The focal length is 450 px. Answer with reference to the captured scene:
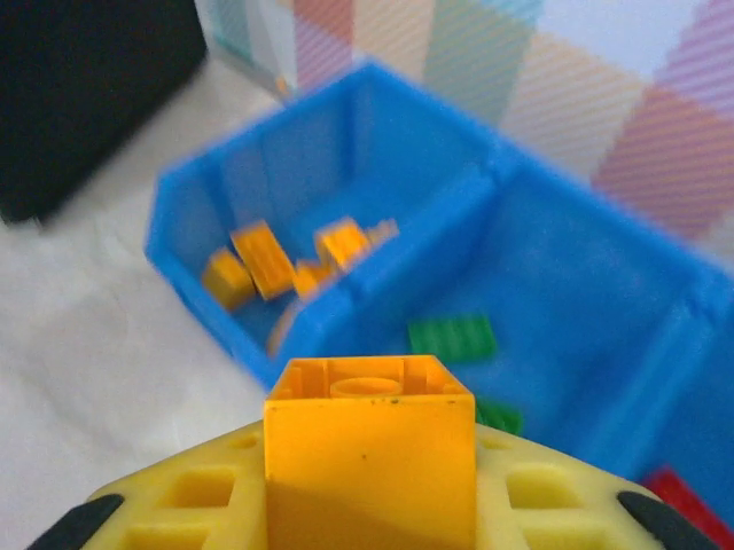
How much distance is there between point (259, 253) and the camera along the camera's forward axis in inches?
14.57

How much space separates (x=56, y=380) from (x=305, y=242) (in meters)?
0.22

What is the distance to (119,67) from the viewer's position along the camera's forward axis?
1.376ft

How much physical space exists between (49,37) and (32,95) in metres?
0.05

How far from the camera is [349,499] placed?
0.06 metres

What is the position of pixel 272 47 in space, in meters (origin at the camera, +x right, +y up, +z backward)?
(-0.107, 0.275, -0.538)

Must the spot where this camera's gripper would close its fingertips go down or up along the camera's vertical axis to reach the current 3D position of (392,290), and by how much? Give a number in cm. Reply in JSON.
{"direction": "up", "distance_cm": 2.6}

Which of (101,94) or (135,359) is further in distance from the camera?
(101,94)

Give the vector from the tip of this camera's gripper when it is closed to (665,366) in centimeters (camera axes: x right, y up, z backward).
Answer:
(16.0, -1.2, -14.4)

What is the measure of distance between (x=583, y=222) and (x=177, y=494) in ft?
1.02

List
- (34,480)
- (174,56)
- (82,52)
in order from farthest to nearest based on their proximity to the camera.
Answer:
(174,56), (82,52), (34,480)

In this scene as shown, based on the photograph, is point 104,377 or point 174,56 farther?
point 174,56

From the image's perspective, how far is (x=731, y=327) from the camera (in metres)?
0.27

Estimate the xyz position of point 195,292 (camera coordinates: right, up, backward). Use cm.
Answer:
(-11.7, -1.1, -31.7)

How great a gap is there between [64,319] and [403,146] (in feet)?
1.04

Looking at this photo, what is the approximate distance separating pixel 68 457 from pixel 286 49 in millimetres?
460

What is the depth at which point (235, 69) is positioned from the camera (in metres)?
0.55

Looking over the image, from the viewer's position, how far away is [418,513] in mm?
64

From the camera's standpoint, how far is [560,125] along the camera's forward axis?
34.7 centimetres

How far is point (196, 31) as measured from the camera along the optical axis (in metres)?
0.50

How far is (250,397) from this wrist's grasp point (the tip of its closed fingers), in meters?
0.26

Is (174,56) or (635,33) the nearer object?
(635,33)

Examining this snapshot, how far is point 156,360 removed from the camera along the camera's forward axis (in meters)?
0.35

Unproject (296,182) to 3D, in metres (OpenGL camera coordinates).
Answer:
(-0.057, 0.082, -0.396)

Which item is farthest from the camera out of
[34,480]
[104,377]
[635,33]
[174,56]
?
[174,56]

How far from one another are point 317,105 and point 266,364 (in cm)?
20.7

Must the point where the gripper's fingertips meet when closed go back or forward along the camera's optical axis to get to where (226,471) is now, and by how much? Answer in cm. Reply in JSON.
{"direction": "back", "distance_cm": 2.3}
